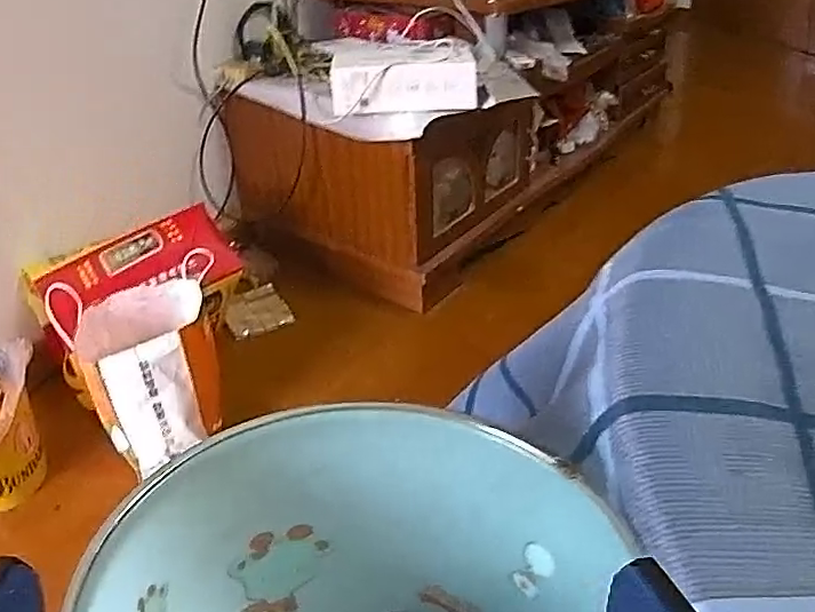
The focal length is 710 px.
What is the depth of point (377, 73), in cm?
107.0
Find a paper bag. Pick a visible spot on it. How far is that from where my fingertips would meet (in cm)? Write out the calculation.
Where the fingertips would meet: at (323, 554), depth: about 13.1 cm
Paper bag: at (136, 342), depth: about 98.9 cm
Ahead = object depth - fingertip depth = 98.9 - 13.1 = 85.8 cm
Right of the fingertips: about -26.9 cm
Down from the fingertips: about -7.4 cm
Total distance = sqrt(ahead^2 + right^2 + down^2) = sqrt(85.8^2 + (-26.9)^2 + (-7.4)^2) = 90.2 cm
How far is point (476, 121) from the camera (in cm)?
124.9
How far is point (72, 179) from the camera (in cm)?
121.2
